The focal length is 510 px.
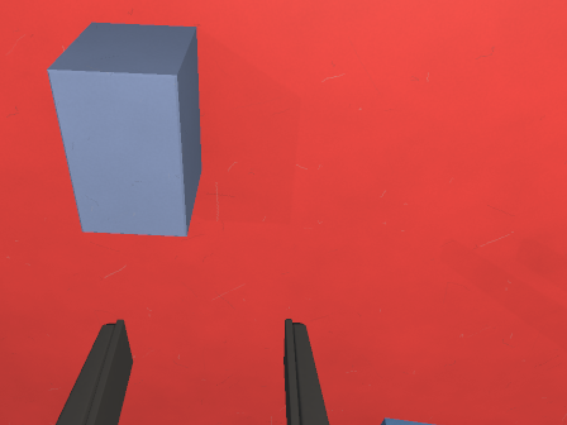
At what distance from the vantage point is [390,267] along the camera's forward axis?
0.789ft

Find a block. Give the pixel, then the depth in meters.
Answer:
[130,127], 0.145 meters

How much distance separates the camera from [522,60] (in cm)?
17.9

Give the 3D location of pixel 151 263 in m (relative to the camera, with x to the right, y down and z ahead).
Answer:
(-0.062, 0.024, 0.238)

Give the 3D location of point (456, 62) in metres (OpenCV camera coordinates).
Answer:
(0.060, -0.053, 0.179)

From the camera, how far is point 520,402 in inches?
12.11

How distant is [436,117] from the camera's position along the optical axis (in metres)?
0.192

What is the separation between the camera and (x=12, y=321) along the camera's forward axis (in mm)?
264

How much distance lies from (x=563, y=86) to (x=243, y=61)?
0.376 ft

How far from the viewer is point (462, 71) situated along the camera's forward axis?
18.1cm

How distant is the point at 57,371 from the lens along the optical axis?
29.0 centimetres

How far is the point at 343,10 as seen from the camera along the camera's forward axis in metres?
0.167
